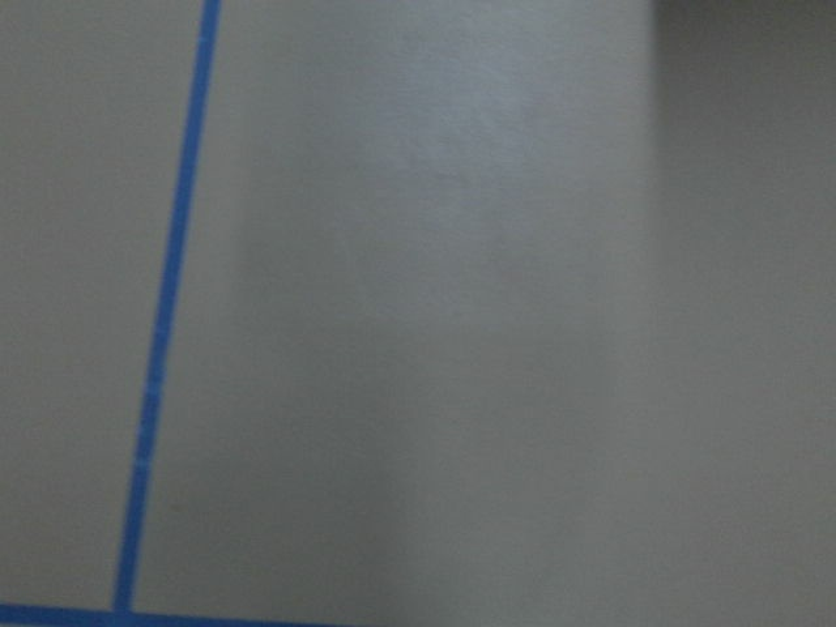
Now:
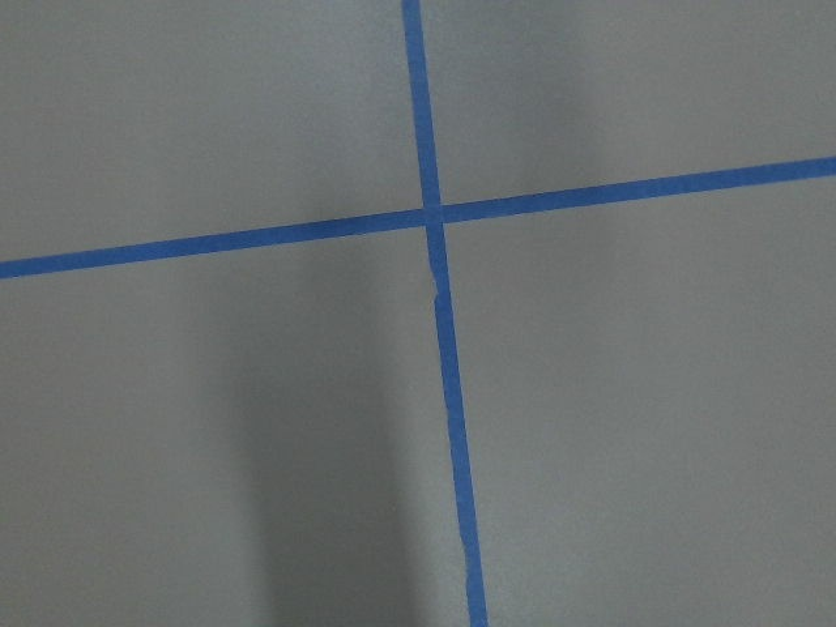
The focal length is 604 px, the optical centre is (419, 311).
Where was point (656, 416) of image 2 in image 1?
out of view
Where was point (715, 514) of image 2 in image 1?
out of view
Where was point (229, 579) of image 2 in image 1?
out of view
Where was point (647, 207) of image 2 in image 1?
out of view
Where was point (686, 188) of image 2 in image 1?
out of view
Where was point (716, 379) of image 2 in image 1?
out of view
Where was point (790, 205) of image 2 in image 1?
out of view
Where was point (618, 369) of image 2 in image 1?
out of view
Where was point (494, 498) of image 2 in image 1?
out of view
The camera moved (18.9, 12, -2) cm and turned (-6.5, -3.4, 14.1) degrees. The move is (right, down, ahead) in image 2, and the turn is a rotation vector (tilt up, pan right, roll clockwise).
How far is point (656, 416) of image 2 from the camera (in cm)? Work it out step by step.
Match in image 1: out of view, so can't triangulate
Estimated depth ≈ 33.3 cm
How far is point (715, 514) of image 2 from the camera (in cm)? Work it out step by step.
Match in image 1: out of view, so can't triangulate
Estimated depth ≈ 33.1 cm
